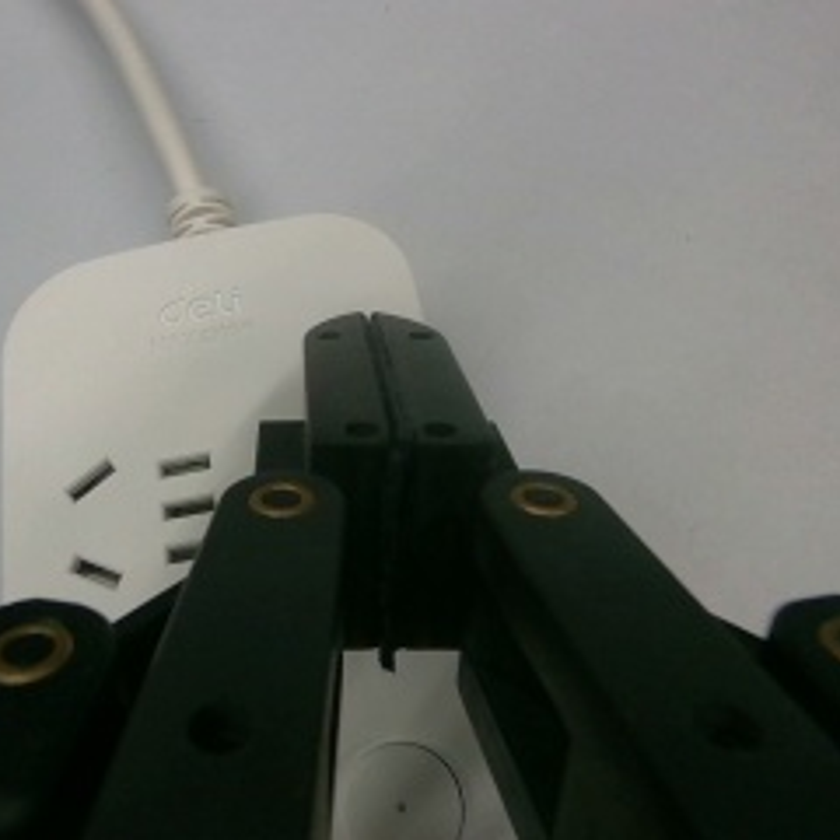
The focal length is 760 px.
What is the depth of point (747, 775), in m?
0.051
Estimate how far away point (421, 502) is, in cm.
8.1
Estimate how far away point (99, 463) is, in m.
0.118
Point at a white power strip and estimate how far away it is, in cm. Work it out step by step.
Position in the image: (152, 404)
Opposite edges: (3, 551), (301, 217)
Size in pixels = sqrt((301 - 3)^2 + (551 - 217)^2) = 448 px
Real size: about 7.1 cm
Depth = focal length * real size / size in pixels = 760 * 7.1 / 448 = 12.0 cm
